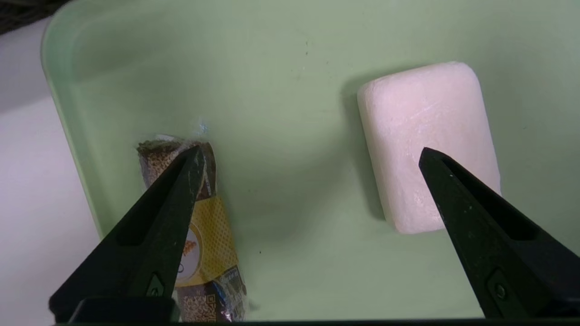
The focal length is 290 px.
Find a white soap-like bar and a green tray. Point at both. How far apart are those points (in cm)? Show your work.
White soap-like bar: at (422, 107), depth ≈ 15.2 cm
Green tray: at (250, 69), depth ≈ 18.3 cm
Difference across the image ≈ 9.8 cm
Depth difference = 18.3 - 15.2 = 3.1 cm
Distance = √(difference across the image² + depth difference²) = √(9.8² + 3.1²) = 10.3 cm
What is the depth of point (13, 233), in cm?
19.3
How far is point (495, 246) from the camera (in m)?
0.078
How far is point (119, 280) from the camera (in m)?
0.064
